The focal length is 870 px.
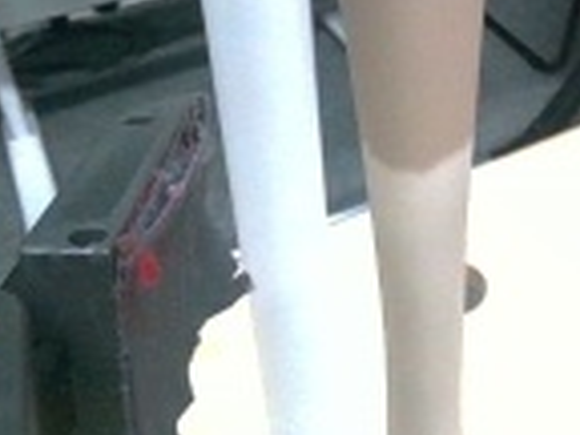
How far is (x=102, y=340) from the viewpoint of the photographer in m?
0.079

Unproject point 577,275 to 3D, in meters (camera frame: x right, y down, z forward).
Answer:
(0.170, 0.034, 0.509)

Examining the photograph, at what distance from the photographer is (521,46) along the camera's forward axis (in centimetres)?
188.2

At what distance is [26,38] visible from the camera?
2.020 m

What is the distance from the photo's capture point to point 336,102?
169.1 cm

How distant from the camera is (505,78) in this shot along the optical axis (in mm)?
1825

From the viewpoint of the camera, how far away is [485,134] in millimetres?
1684

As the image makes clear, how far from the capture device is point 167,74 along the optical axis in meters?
1.850

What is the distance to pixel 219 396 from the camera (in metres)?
0.476

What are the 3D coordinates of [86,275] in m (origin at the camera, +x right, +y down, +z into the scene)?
(-0.017, 0.005, 0.077)

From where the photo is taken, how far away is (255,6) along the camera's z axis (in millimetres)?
137
